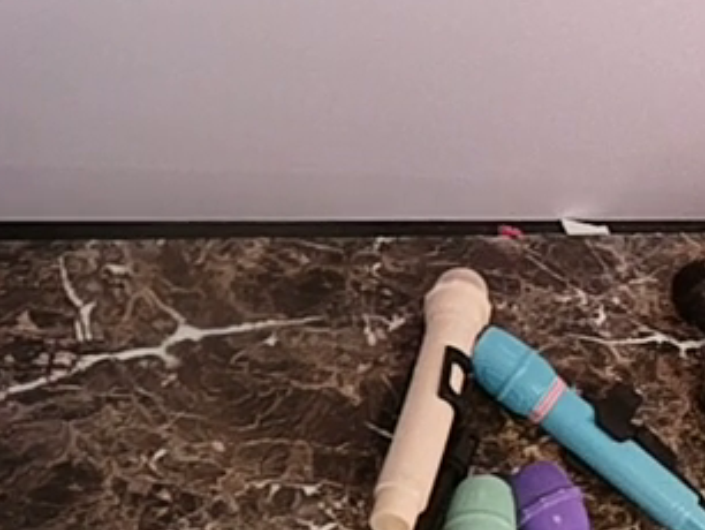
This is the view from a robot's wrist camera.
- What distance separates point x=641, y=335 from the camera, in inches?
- roughly 27.5 in
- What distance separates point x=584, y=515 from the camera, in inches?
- roughly 18.5 in
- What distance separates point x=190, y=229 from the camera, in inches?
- roughly 22.7 in
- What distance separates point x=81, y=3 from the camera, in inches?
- roughly 16.9 in
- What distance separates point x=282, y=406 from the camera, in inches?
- roughly 19.5 in
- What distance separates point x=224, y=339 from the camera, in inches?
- roughly 20.3 in
